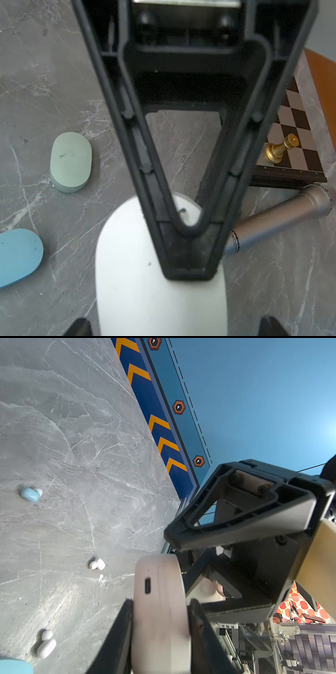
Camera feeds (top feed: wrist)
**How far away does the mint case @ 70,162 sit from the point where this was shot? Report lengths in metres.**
about 0.300 metres

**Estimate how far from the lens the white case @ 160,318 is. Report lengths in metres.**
about 0.086 metres

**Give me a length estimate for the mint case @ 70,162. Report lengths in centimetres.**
about 6.1 centimetres

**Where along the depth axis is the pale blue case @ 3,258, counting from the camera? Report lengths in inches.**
about 9.6 inches

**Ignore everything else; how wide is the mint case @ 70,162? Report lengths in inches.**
about 1.6 inches

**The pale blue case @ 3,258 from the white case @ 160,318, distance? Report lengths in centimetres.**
about 21.2 centimetres

